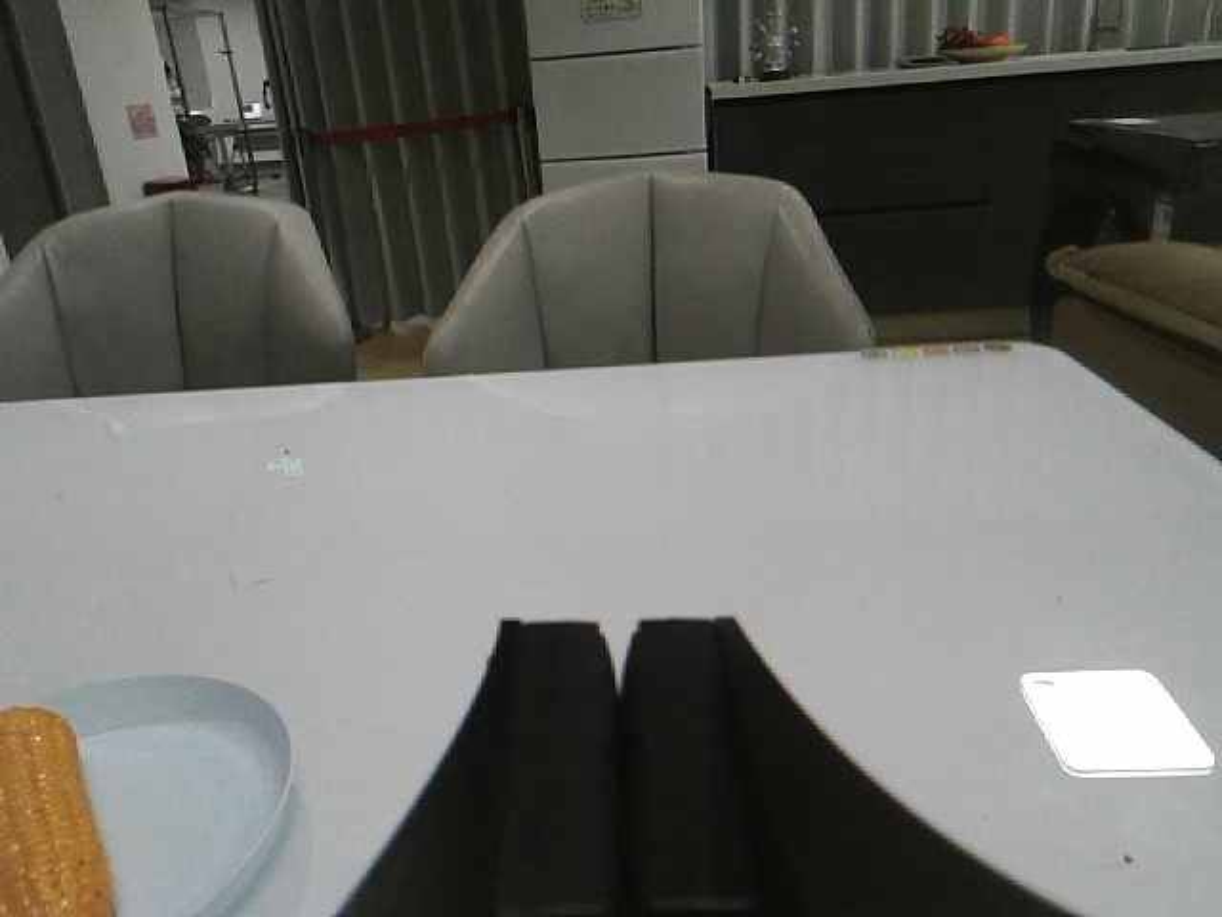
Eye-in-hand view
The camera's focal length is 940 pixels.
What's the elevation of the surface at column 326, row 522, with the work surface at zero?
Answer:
0 mm.
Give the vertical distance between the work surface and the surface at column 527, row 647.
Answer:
214 mm.
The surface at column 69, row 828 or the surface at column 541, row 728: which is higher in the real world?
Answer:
The surface at column 541, row 728.
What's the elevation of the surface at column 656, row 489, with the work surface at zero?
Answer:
0 mm.
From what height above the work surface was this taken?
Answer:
275 mm.
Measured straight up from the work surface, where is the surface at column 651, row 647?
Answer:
212 mm.
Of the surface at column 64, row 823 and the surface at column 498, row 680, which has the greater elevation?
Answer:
The surface at column 498, row 680.
